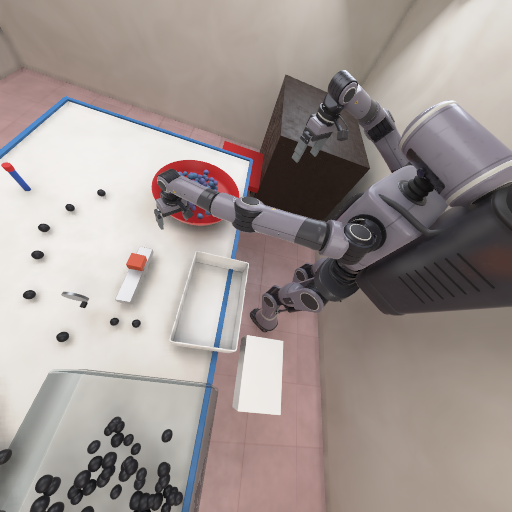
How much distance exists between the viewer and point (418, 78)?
1.30m

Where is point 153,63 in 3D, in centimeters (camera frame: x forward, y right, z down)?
(199.7, -98.6, -185.1)

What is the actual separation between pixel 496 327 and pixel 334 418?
1.05 metres

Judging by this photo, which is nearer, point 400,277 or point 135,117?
point 400,277

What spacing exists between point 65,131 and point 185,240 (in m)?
0.83

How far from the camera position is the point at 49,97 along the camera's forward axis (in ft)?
6.74

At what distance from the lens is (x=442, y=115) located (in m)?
0.47

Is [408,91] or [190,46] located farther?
[190,46]

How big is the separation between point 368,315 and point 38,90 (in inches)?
140.00

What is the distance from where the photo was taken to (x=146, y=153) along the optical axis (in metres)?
1.11

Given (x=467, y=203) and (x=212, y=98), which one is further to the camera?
(x=212, y=98)

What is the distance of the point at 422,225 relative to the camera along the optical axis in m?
0.52

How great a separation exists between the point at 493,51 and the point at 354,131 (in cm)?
73.7

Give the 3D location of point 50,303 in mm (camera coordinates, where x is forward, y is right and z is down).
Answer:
(690, -683, 158)

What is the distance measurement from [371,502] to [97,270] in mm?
1585

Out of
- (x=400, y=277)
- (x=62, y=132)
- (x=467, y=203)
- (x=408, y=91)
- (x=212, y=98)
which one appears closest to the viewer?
(x=467, y=203)

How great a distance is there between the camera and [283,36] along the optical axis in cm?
174.7

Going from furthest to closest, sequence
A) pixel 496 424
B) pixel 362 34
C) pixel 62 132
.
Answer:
pixel 362 34 > pixel 62 132 > pixel 496 424

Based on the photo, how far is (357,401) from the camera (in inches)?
46.29

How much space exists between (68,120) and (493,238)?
1.70 metres

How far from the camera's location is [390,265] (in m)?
0.62

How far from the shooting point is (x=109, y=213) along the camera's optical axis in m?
0.89

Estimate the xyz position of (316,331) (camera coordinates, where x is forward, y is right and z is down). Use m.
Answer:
(1.713, 0.499, 0.623)
